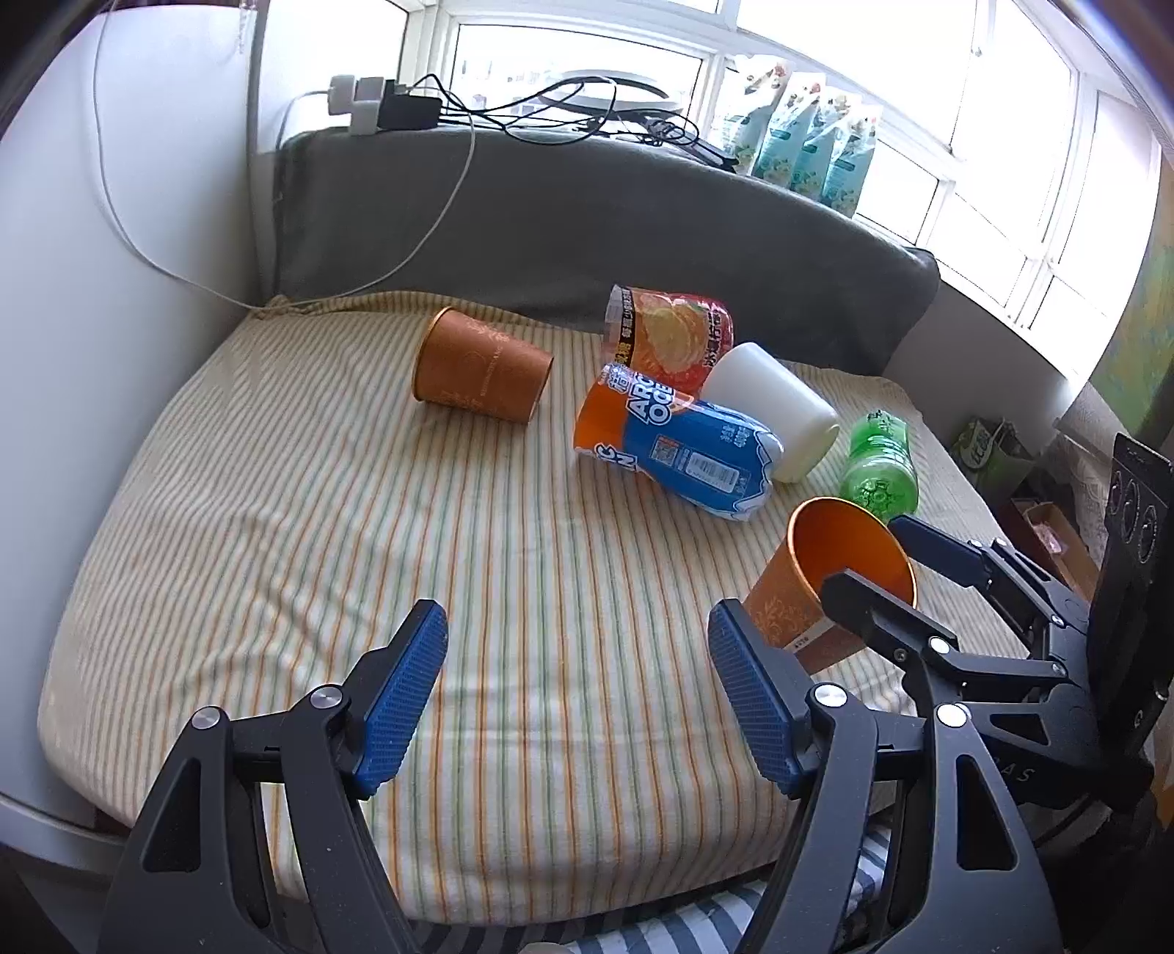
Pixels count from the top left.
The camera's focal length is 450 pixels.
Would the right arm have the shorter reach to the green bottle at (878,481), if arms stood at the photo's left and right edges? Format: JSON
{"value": "yes"}
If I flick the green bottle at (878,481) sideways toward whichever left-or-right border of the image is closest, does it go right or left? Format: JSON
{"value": "right"}
